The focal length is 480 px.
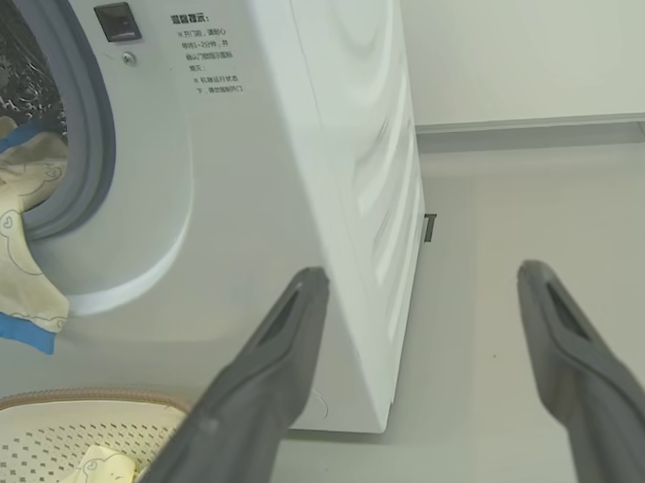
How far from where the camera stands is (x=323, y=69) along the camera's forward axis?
0.36m

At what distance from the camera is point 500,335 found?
60.8 centimetres

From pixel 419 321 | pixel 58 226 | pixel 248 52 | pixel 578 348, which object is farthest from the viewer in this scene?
pixel 419 321

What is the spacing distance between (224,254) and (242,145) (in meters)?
0.10

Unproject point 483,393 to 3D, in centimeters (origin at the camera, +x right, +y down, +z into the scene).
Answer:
(19.1, 18.2, 55.5)

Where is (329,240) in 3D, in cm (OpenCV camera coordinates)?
(0.6, -0.1, 37.1)

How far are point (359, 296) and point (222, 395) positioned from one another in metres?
0.37

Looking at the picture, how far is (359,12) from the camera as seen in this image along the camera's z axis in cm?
44.3

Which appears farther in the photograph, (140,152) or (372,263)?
(372,263)

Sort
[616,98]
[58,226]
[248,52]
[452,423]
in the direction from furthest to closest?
[616,98]
[452,423]
[58,226]
[248,52]

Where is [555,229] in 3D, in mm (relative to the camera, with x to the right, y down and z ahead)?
(382, -18, 737)

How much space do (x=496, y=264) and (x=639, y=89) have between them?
45.7 centimetres

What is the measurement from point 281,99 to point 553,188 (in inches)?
26.95

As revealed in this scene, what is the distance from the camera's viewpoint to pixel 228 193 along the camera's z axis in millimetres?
351

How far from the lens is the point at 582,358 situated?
7.3 centimetres

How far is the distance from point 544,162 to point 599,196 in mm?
148

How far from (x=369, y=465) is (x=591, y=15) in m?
0.77

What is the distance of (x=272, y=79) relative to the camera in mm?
289

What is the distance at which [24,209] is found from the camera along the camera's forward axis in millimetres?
461

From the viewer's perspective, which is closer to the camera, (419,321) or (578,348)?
(578,348)

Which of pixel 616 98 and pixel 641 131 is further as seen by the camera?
pixel 641 131

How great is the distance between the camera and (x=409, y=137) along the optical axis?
676mm

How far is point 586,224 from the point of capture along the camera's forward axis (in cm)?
72.6
